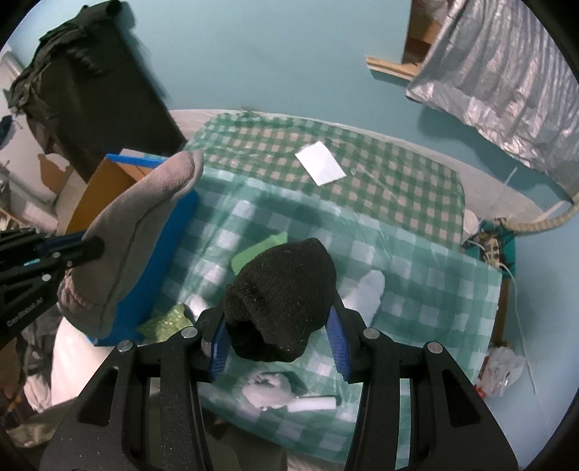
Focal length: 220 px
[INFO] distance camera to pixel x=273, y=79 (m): 0.682
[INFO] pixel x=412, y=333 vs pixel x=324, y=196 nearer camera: pixel x=412, y=333
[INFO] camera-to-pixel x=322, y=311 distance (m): 0.095
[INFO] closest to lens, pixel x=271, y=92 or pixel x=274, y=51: pixel x=274, y=51
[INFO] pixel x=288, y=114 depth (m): 0.829
